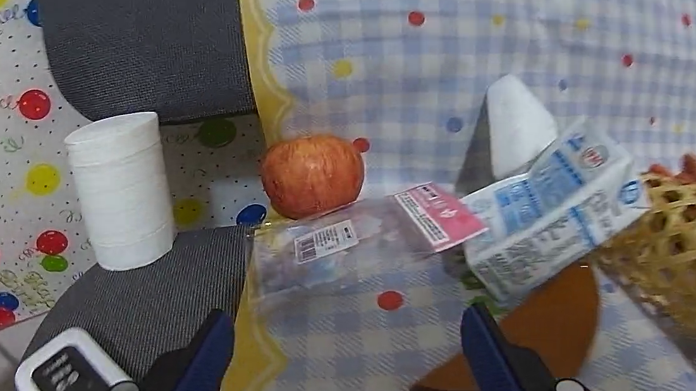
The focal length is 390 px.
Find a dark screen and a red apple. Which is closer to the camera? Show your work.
Dark screen: at (63, 375), depth ≈ 15.7 cm
Red apple: at (312, 175), depth ≈ 28.8 cm
Depths: 15.7 < 28.8
Answer: dark screen
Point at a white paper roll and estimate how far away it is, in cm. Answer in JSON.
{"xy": [119, 191], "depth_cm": 23.5}
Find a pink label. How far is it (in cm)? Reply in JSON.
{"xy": [442, 217], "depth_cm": 23.7}
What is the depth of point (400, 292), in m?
0.236
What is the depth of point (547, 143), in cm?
28.2
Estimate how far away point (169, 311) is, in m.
0.230
